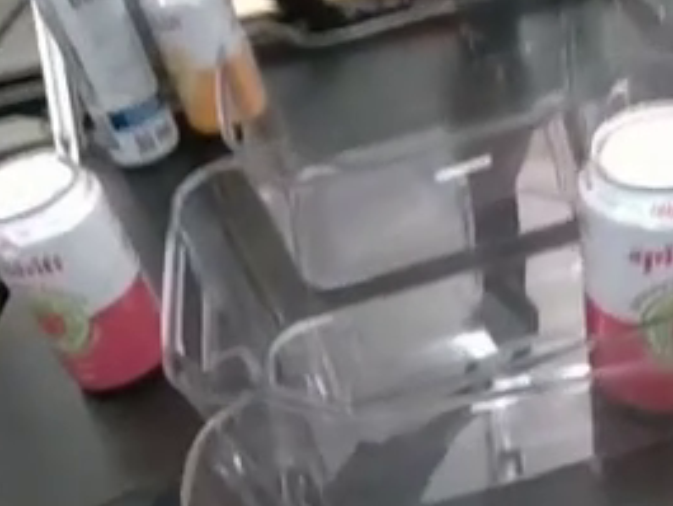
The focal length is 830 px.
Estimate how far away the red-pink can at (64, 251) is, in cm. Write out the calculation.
Actual size ≈ 12.7 cm
Opposite edges: (9, 157), (137, 377)
Apparent size = sqrt((137 - 9)^2 + (377 - 157)^2) = 255 px
Distance = focal length * actual size / apparent size = 830 * 12.7 / 255 = 41.3 cm
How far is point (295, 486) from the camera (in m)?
0.393
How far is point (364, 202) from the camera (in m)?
0.543
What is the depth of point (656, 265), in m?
0.310
